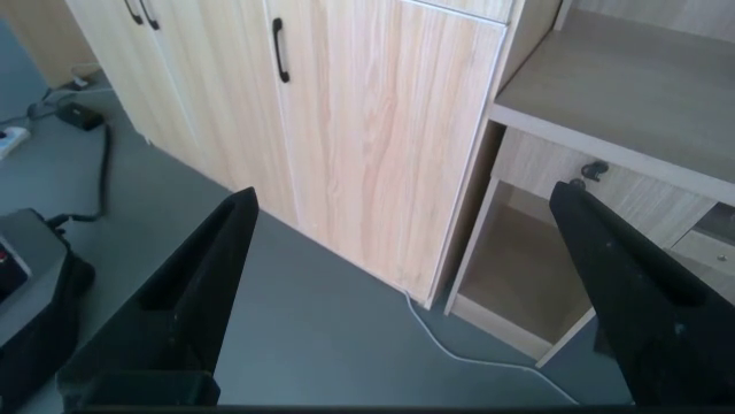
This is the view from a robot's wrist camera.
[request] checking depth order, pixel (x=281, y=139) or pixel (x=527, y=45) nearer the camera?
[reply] pixel (x=527, y=45)
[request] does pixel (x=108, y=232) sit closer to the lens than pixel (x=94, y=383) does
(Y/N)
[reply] N
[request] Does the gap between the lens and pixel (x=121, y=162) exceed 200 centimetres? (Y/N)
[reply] N
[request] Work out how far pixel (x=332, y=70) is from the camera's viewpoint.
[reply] 64.4 centimetres
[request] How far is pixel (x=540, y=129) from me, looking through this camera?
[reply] 51.4 centimetres
